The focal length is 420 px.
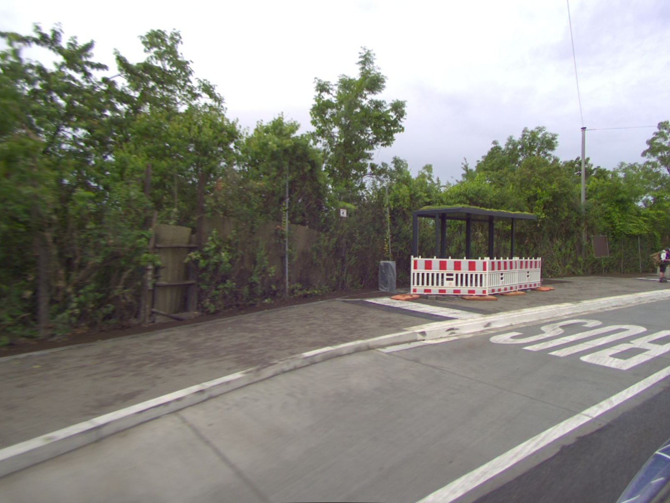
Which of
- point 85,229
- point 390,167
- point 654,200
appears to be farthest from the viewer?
point 654,200

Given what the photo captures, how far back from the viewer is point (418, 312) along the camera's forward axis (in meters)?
8.62

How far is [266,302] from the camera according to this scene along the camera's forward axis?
28.9ft

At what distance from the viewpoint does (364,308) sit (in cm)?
907

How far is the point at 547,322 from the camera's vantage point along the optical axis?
337 inches

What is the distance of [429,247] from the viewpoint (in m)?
15.4

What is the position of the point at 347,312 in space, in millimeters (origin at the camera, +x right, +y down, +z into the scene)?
(257, 1204, 8597)

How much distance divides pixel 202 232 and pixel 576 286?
1394 cm

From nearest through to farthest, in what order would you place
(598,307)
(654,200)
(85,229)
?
(85,229) < (598,307) < (654,200)

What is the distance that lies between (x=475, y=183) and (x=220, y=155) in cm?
1195

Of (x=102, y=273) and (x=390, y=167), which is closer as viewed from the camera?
(x=102, y=273)

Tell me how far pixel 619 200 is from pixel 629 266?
4.13 meters

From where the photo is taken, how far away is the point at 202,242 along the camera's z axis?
7678 mm

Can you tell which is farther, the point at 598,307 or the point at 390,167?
the point at 390,167

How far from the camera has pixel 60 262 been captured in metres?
6.32

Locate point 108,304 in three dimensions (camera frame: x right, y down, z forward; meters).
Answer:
(-3.62, 0.81, 6.66)

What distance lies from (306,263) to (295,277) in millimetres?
506

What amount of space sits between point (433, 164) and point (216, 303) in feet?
46.7

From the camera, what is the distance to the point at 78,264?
576 centimetres

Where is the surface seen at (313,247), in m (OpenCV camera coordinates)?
(-0.53, -0.10, 10.31)

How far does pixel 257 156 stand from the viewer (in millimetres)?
9187

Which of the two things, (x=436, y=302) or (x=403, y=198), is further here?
(x=403, y=198)

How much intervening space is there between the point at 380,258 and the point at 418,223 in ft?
9.99
